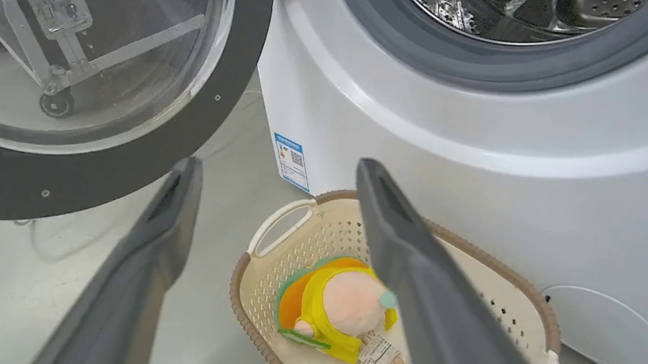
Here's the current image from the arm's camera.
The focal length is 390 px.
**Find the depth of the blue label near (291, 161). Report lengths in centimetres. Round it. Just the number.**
69

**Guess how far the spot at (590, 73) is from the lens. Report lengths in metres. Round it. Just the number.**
0.34

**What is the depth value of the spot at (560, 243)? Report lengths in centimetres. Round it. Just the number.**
42

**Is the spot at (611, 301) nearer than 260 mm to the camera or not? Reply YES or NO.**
NO.

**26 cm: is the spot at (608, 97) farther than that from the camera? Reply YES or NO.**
YES.

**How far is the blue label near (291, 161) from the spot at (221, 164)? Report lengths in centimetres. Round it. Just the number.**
27

